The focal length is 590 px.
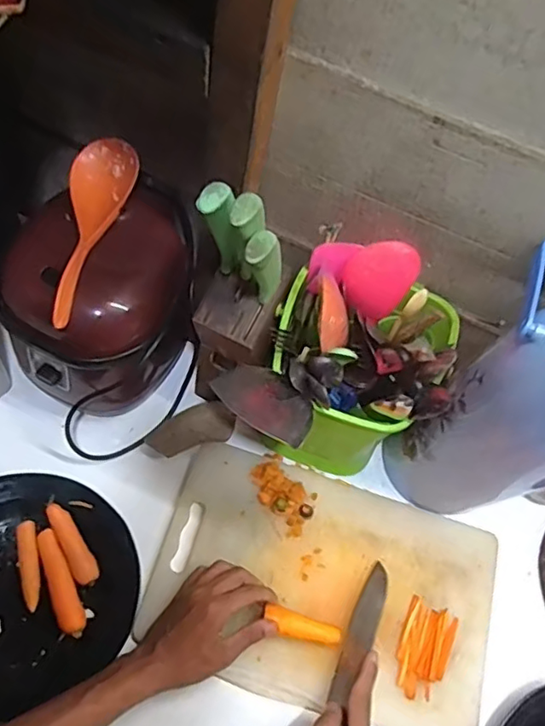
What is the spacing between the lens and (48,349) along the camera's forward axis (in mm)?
564

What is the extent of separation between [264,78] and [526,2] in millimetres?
167

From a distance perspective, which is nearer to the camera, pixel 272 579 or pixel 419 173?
pixel 419 173

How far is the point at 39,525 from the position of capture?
1.886 ft

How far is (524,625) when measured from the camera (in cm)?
62.3

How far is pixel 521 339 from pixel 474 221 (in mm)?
137

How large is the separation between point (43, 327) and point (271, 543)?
1.061 feet

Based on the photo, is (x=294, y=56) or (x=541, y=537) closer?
(x=294, y=56)

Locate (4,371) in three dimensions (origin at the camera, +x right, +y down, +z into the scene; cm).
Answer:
(-30.2, 1.1, 63.9)

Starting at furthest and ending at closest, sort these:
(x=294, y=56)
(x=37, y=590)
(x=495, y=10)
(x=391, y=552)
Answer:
(x=391, y=552)
(x=37, y=590)
(x=294, y=56)
(x=495, y=10)

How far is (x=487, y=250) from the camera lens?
1.772ft

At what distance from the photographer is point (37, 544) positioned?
561mm

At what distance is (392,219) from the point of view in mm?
559

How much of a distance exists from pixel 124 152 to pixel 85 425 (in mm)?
293

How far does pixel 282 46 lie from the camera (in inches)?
17.54

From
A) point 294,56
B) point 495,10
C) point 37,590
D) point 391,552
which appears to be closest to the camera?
point 495,10

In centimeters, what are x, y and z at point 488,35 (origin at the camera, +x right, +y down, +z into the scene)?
(13.8, -21.0, 41.5)

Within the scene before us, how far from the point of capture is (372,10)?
1.409 feet

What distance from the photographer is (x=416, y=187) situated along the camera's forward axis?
20.53 inches

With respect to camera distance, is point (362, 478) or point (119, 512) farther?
point (362, 478)

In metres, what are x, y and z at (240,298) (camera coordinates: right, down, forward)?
(-0.030, -0.057, 0.541)

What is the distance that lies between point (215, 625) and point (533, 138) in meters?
0.470

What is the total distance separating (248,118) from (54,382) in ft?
1.040
